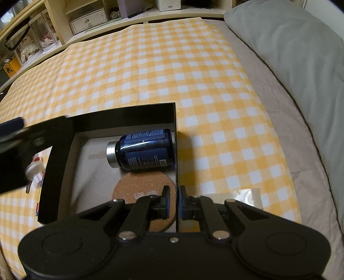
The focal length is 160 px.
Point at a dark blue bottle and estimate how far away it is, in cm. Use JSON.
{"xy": [145, 149], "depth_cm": 20.0}
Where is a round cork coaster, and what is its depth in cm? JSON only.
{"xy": [137, 185], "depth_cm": 22.0}
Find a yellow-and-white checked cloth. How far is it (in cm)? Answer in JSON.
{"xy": [150, 64], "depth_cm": 34.1}
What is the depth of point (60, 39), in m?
0.400
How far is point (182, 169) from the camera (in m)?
0.237
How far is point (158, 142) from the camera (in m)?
0.201
